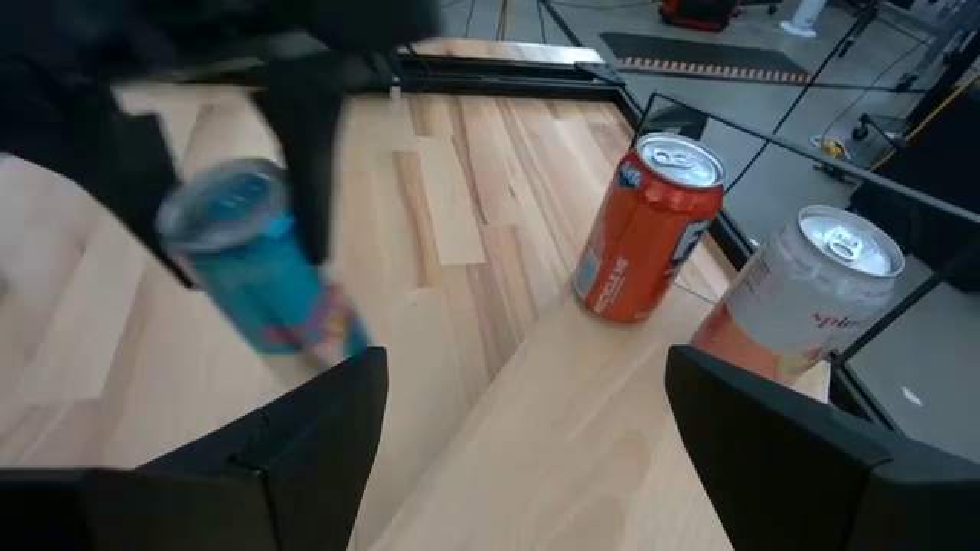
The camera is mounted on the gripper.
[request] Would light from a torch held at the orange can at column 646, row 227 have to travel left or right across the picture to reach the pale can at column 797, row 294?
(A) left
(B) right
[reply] (B) right
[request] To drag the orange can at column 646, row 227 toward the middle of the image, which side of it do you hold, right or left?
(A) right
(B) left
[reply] (B) left
